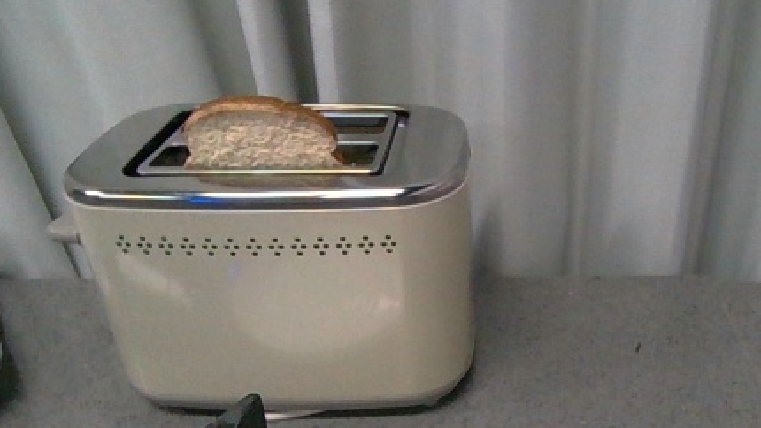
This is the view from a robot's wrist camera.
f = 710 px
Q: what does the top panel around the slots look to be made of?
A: It looks like shiny, polished metal.
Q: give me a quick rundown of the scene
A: A cream two-slot toaster with a shiny metal top sits on a grey speckled surface, with a slice of bread sticking out of the front slot. Pale grey curtains hang behind it. Dark bits of something poke in at the bottom and left edges.
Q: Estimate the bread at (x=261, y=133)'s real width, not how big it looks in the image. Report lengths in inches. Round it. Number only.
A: 2
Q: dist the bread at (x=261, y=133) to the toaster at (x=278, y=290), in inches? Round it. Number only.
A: 4
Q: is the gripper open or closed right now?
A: can't tell from this view
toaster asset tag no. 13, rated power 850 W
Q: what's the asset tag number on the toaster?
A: no. 13
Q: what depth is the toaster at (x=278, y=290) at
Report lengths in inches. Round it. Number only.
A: 17
